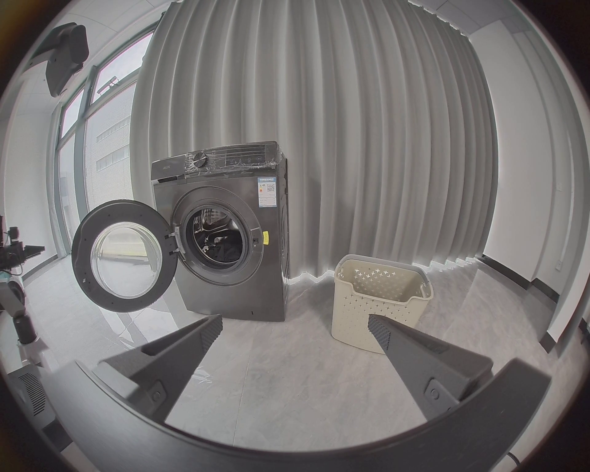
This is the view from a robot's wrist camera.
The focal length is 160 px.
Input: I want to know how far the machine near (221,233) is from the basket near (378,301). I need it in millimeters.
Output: Around 804 mm, point to point.
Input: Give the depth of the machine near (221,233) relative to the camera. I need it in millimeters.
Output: 820 mm or so.
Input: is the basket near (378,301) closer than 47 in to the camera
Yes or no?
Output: yes
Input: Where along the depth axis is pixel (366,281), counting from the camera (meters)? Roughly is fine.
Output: About 0.75 m.
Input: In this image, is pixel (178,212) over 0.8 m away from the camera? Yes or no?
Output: no
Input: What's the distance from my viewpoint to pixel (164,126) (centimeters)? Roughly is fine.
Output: About 78 cm from the camera.
